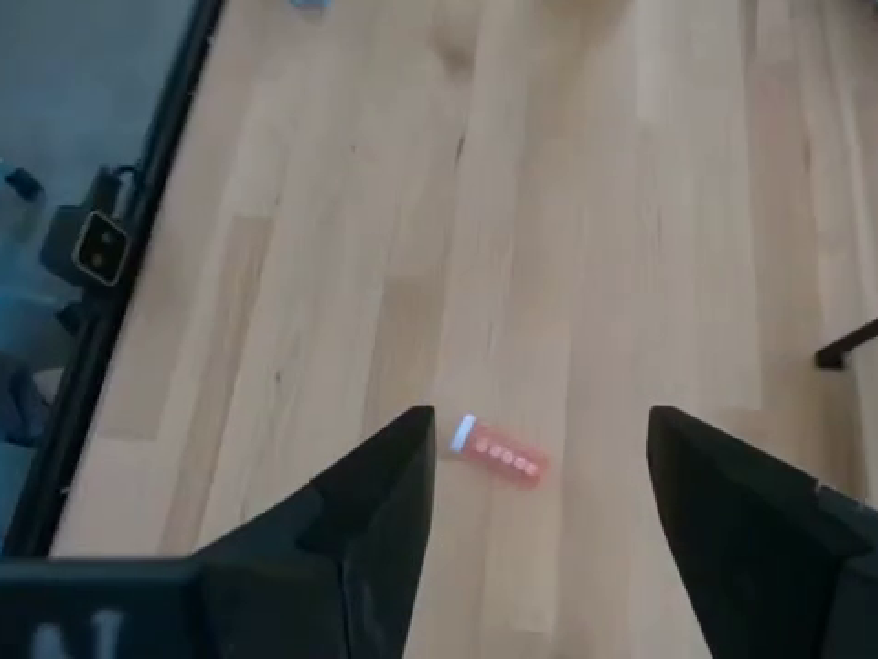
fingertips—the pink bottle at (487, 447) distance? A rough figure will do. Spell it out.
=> thirty-one centimetres
